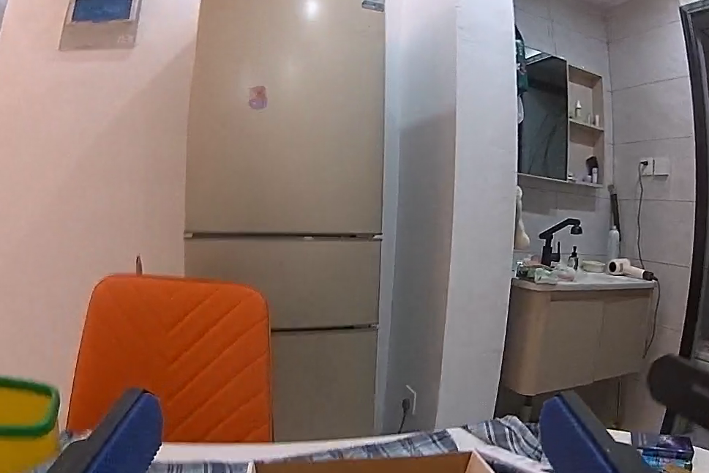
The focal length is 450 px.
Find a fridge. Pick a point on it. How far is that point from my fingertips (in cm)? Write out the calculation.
Where the fingertips would meet: at (346, 378), depth: about 13.1 cm
Fridge: at (290, 45), depth: about 109.0 cm
Ahead = object depth - fingertip depth = 109.0 - 13.1 = 95.9 cm
Right of the fingertips: about -14.9 cm
Down from the fingertips: about -60.6 cm
Distance = sqrt(ahead^2 + right^2 + down^2) = sqrt(95.9^2 + (-14.9)^2 + (-60.6)^2) = 114.4 cm
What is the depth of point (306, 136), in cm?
113.0
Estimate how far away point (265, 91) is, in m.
1.088
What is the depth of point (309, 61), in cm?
110.9
